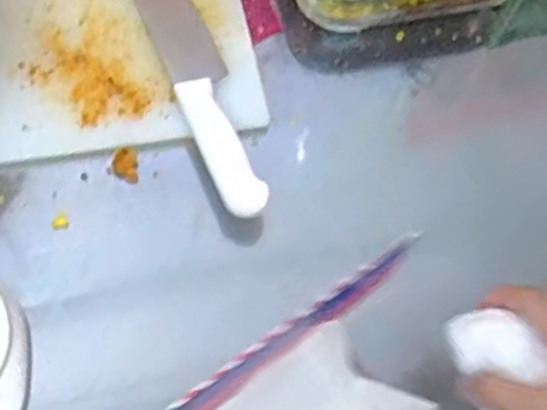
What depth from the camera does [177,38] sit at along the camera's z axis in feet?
2.17

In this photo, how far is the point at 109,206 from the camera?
629 millimetres

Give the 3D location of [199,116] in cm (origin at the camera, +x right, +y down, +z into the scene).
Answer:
(-6.2, -7.3, 61.3)

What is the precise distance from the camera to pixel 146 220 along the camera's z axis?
2.096ft

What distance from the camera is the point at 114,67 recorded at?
64.4cm

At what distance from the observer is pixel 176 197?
24.97 inches

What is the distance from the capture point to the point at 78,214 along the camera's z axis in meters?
0.63

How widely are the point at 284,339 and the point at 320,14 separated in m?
0.30

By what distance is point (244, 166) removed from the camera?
1.938ft

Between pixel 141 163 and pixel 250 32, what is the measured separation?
0.533 feet

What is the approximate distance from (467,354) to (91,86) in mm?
362

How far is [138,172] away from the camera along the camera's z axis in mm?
622

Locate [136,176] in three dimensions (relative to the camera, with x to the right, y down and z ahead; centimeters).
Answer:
(-11.5, -2.4, 62.2)

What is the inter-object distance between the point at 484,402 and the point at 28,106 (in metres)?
0.41

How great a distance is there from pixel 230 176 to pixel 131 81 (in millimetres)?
129

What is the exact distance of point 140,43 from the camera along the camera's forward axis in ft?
2.15

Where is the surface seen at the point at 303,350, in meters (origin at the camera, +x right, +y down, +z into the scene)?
(0.017, 0.095, 0.520)
